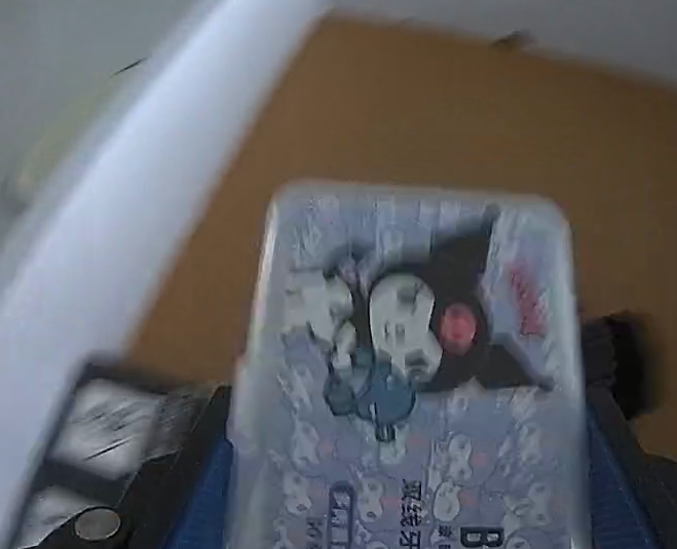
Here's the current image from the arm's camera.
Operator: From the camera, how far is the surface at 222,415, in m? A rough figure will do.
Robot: It's about 0.10 m away.
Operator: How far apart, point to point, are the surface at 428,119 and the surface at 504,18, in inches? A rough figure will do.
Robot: The distance is about 5 in.
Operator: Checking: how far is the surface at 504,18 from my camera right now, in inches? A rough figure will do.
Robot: Depth: 18 in.
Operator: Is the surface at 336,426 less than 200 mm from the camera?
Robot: yes
